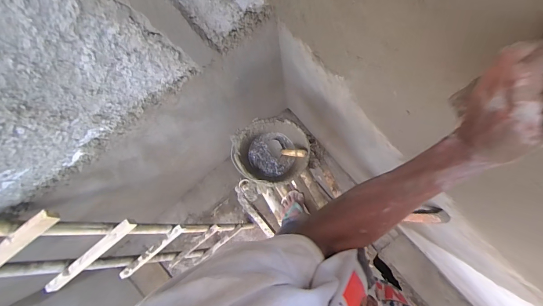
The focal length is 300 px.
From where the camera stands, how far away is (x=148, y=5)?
0.71 metres

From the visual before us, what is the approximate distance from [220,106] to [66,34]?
0.98 m

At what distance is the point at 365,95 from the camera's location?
1.04 m

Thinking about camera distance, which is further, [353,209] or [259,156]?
[259,156]

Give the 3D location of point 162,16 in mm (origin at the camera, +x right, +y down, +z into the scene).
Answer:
(-277, -345, 764)

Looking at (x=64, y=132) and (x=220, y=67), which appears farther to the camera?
(x=220, y=67)

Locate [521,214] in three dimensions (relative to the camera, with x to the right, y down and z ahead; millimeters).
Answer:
(800, 197, 961)

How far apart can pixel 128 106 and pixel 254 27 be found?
55.0cm

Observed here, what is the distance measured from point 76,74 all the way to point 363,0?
2.305ft

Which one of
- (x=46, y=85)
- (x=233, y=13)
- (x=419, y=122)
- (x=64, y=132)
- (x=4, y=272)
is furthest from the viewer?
(x=4, y=272)

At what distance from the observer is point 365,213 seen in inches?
15.85

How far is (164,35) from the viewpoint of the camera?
0.84 meters

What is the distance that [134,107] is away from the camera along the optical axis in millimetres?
1075

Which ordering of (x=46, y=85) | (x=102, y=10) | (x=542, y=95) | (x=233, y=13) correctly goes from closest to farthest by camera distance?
1. (x=542, y=95)
2. (x=102, y=10)
3. (x=46, y=85)
4. (x=233, y=13)

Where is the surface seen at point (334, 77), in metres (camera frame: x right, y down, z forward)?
(0.247, -0.293, 1.168)

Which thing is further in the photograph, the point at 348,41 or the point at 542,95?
the point at 348,41

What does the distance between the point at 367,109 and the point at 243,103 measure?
0.86 metres

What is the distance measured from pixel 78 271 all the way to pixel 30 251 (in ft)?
1.33

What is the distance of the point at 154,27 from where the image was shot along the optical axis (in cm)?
79.1

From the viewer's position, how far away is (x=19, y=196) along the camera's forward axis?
3.447 ft

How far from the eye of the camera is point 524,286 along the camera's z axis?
3.956ft

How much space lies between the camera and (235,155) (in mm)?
1260

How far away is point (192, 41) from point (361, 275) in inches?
33.53
